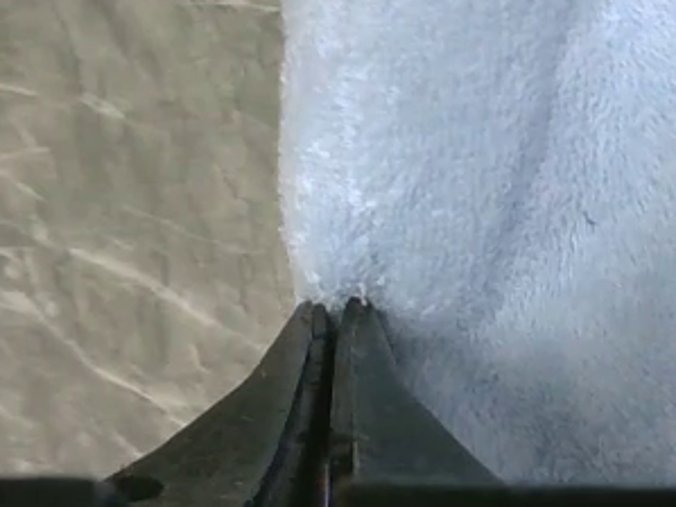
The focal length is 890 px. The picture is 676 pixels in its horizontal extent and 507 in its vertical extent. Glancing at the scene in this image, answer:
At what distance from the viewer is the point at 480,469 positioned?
81 millimetres

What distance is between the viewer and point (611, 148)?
5.53 inches

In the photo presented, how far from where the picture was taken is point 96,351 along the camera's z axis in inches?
8.61

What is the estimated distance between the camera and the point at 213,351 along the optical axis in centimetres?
20.4

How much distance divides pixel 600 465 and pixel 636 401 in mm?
13

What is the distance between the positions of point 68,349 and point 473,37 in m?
0.14

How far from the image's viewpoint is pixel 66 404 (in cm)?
22.8

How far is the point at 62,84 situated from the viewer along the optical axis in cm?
20.0

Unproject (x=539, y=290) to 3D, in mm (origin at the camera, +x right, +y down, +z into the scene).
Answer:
(34, 6, 148)

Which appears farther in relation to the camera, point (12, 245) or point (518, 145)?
point (12, 245)

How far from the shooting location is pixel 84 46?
194mm

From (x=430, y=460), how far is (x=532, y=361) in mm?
71

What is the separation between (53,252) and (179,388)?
4.5cm

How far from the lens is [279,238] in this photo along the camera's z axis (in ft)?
0.62

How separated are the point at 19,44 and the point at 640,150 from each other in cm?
13.9

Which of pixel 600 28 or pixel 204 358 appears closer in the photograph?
pixel 600 28

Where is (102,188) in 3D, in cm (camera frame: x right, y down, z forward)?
(-5.3, -1.5, 20.3)

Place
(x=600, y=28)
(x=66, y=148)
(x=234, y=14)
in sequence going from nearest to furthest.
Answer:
(x=600, y=28)
(x=234, y=14)
(x=66, y=148)

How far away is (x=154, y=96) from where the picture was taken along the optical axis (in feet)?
0.62

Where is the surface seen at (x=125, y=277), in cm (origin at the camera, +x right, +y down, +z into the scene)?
(-4.9, 0.5, 20.8)

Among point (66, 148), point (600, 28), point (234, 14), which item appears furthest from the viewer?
point (66, 148)

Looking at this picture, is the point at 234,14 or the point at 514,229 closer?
the point at 514,229
